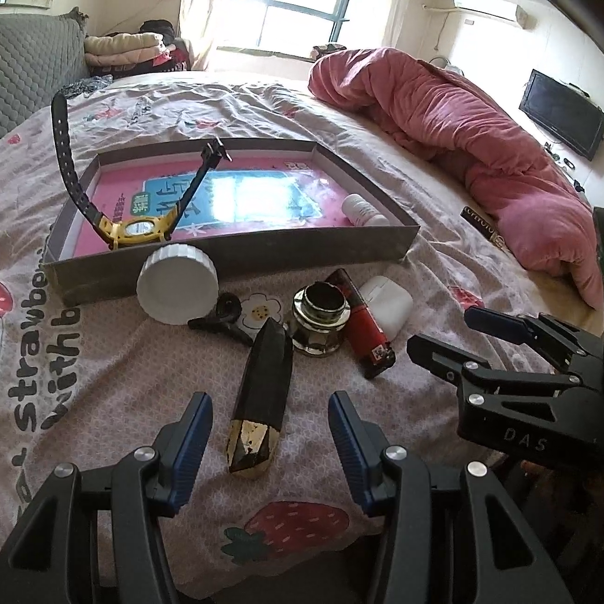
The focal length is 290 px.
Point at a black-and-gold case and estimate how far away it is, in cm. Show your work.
Location: (261, 395)
Opposite edges: (238, 393), (286, 404)
Apparent span = sqrt((286 - 238)^2 + (404 - 393)^2) = 49 px
Actual span: about 2.5 cm
Distance = focal length * actual span / apparent span = 290 * 2.5 / 49 = 14.8 cm
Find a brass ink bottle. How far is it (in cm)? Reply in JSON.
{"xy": [319, 321], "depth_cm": 16.7}
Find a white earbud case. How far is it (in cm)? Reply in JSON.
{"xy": [387, 305], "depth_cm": 19.6}
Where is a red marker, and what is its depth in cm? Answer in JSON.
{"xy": [364, 325], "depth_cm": 17.4}
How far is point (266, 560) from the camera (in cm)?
11.7
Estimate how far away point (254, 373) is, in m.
0.14
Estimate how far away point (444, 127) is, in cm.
43.3
